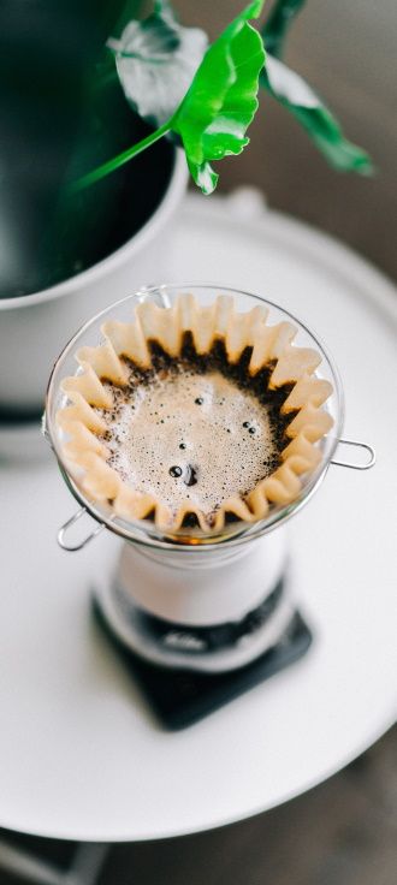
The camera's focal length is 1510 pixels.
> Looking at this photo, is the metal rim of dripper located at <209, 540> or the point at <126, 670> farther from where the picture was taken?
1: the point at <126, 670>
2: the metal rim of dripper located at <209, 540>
1
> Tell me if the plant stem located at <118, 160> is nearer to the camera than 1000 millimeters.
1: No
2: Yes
2
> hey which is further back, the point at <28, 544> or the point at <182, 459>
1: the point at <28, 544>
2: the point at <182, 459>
1
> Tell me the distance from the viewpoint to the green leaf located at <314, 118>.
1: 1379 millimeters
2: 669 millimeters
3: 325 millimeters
2
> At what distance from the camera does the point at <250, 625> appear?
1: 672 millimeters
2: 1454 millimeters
1
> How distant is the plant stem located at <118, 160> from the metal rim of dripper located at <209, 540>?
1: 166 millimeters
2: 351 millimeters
1
